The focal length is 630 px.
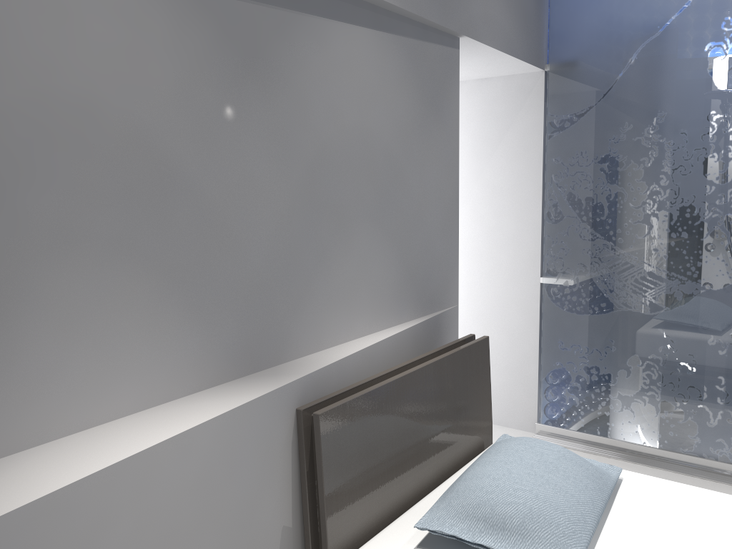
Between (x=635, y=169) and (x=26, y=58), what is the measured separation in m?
2.74

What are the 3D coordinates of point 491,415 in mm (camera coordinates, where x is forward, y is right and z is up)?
(2496, 494, -556)

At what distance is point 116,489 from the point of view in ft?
3.91

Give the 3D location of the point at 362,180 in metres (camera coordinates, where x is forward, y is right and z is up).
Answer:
(2.10, -0.01, 0.31)

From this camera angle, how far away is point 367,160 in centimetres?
211

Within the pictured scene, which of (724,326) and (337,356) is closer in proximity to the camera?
(337,356)

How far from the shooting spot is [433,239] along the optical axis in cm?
251

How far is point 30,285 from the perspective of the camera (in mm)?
1238

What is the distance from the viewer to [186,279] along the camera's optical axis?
60.8 inches

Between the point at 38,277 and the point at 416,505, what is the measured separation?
1.29 metres

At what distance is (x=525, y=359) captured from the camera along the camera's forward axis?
3.60 m

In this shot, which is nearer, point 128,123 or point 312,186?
point 128,123

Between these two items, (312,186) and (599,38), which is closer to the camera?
(312,186)

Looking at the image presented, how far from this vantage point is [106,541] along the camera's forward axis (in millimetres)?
1177

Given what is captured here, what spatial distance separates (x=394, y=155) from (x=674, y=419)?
80.4 inches

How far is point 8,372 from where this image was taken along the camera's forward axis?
122 centimetres

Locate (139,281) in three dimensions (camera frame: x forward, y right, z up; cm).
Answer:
(144, -51, -2)

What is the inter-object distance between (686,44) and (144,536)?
299 cm

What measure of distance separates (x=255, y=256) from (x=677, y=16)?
2405mm

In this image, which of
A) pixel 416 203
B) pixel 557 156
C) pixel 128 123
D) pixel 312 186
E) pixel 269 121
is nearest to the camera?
pixel 128 123

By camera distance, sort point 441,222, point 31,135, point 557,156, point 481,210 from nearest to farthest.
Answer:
point 31,135 < point 441,222 < point 557,156 < point 481,210

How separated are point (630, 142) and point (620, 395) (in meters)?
1.29

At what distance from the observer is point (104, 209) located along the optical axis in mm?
1356
